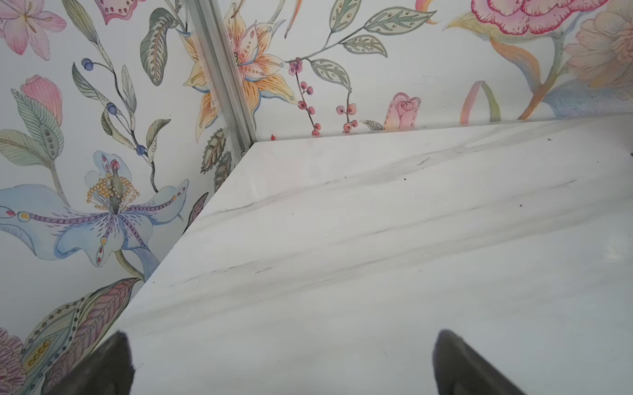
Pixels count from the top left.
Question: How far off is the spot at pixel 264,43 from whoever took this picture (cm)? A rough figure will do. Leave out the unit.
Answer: 48

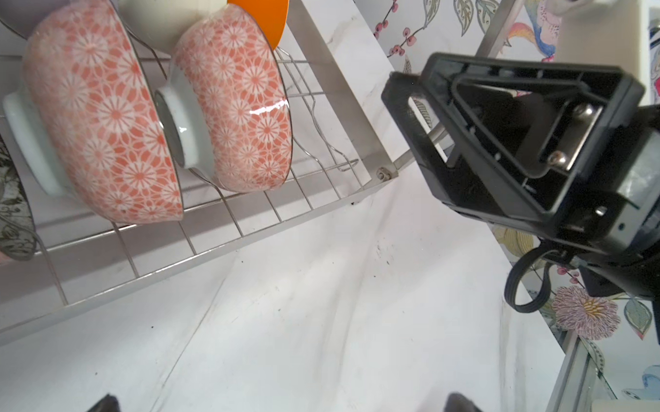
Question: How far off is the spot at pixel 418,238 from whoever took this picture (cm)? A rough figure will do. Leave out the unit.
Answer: 44

